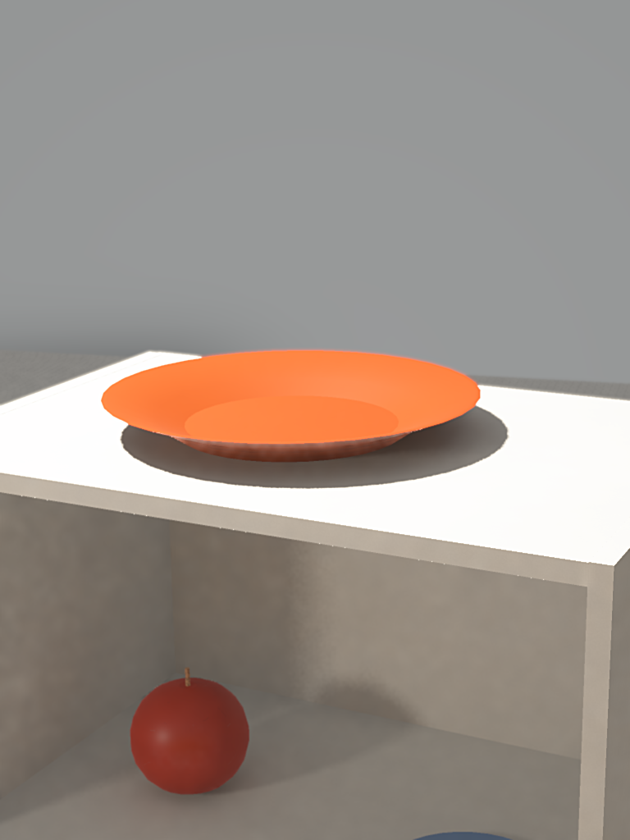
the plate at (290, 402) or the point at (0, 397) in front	The plate at (290, 402)
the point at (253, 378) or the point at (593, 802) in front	The point at (593, 802)
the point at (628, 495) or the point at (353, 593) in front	The point at (628, 495)
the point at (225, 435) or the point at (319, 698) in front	The point at (225, 435)
